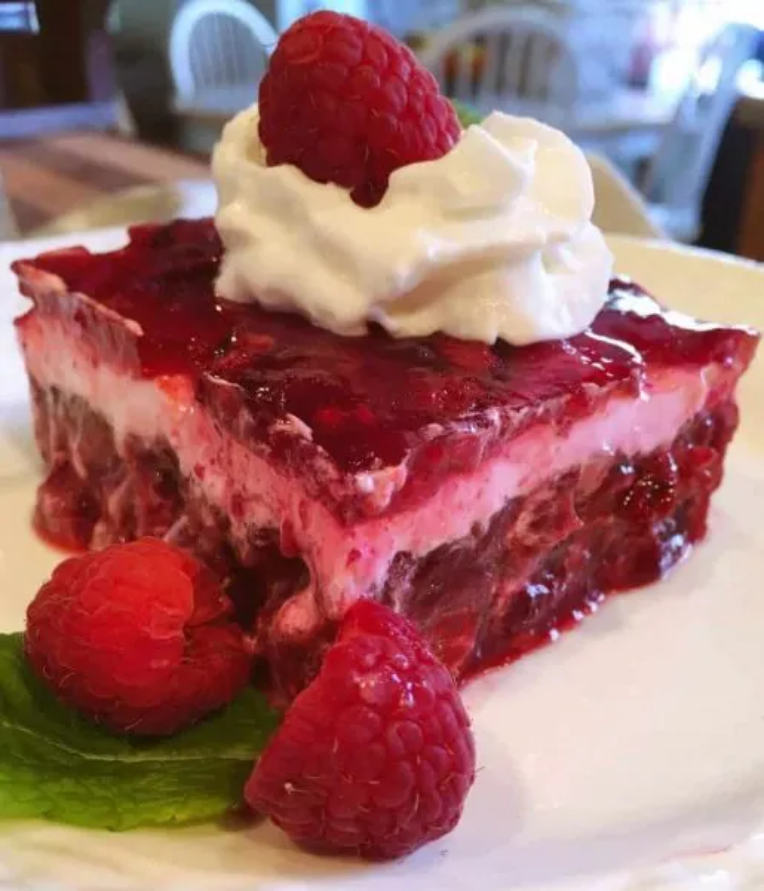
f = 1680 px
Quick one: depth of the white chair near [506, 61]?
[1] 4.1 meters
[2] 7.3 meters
1
